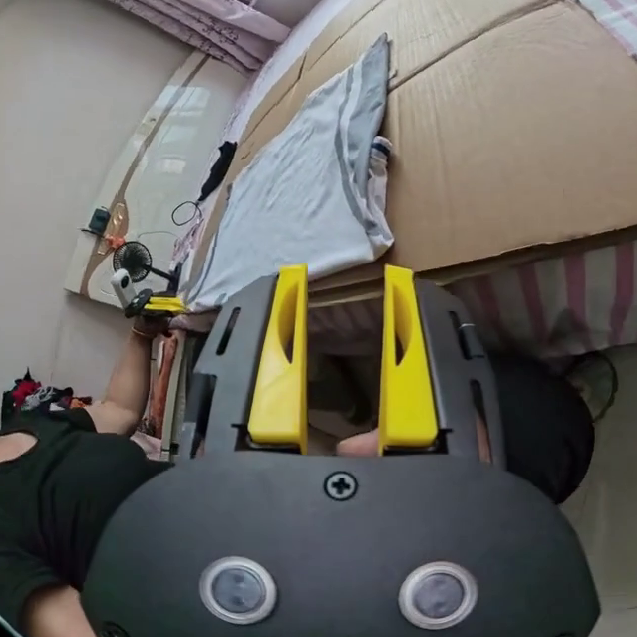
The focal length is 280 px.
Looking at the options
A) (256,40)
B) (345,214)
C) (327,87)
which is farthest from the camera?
(256,40)

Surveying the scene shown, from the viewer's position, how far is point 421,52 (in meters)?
0.227

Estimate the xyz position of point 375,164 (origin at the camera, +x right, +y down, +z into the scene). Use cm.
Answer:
(5.2, -14.1, 22.9)

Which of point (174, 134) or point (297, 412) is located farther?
point (174, 134)

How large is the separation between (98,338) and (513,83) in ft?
6.363

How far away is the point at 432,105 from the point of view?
0.206m

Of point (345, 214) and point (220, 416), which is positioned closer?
point (220, 416)

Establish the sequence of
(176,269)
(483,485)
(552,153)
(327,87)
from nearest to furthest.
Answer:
(483,485) → (552,153) → (327,87) → (176,269)

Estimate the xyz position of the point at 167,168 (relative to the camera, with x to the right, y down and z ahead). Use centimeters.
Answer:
(-97.9, -90.2, 146.5)

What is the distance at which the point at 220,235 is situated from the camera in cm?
66.0

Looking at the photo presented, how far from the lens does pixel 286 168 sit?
0.429m

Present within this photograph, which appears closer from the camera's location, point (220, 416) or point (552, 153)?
point (220, 416)

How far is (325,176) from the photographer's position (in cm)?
31.6

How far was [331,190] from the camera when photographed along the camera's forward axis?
0.970 ft

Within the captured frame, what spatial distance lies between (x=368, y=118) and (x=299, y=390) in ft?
1.010

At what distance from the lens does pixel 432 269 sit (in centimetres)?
18.7

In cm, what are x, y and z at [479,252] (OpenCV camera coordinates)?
(10.4, -4.0, 15.7)

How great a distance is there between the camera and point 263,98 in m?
0.987

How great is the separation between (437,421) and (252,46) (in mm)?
2616

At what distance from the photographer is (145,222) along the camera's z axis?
1.399 meters

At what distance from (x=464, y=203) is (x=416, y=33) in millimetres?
319

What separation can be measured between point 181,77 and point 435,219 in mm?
2417

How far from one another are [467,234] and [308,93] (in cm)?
59.9
